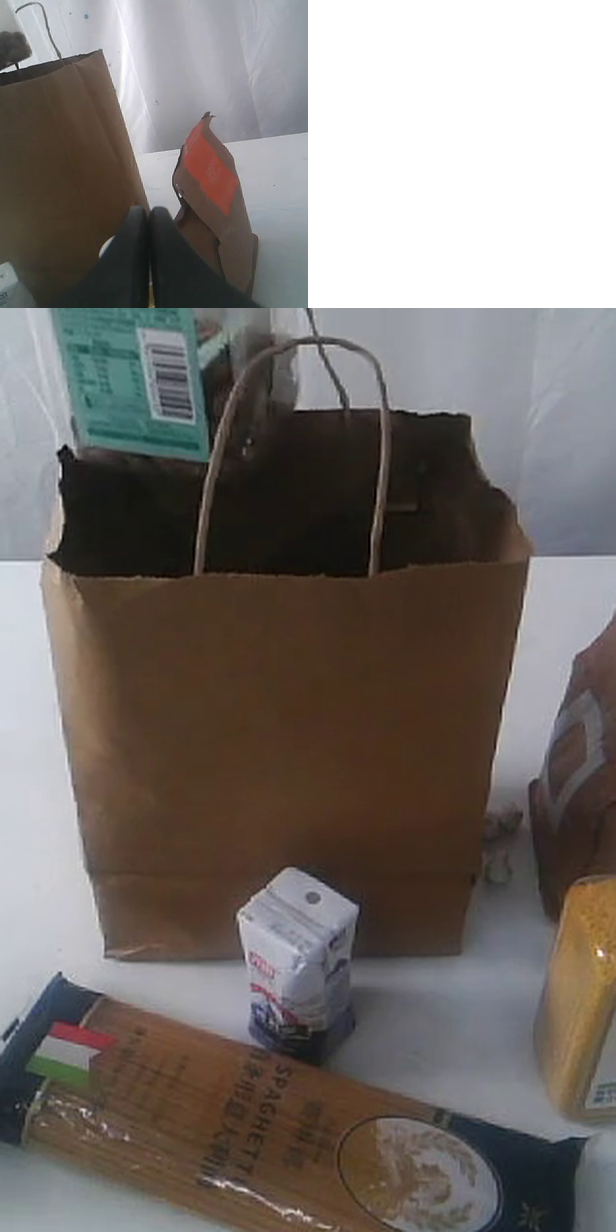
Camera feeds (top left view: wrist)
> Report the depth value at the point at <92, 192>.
32.5 cm
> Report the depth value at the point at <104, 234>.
33.6 cm
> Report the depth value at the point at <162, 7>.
72.7 cm
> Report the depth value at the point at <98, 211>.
33.6 cm
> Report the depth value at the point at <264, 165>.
60.5 cm
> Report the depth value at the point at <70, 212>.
34.2 cm
